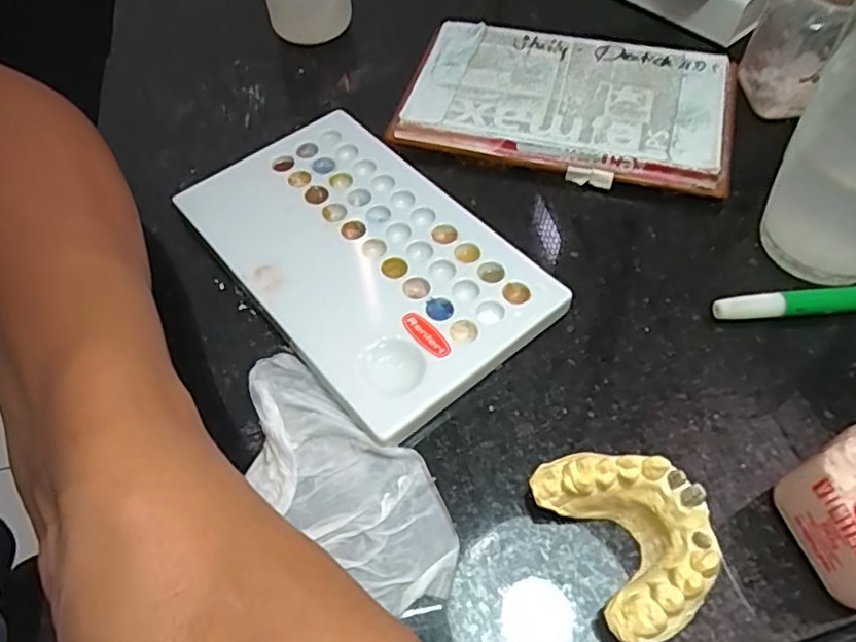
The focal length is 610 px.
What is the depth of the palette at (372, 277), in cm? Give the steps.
Edges: (276, 139), (478, 383)
Physical size ≈ 13.1 cm
Size in pixels = √((478 - 276)² + (383 - 139)²) = 317 px
Distance from the camera = focal length × physical size / size in pixels = 610 × 13.1 / 317 = 25.2 cm
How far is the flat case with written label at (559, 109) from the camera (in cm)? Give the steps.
Edges: (404, 92), (733, 136)
Physical size ≈ 15.8 cm
Size in pixels = √((733 - 404)² + (136 - 92)²) = 332 px
Distance from the camera = focal length × physical size / size in pixels = 610 × 15.8 / 332 = 29.0 cm
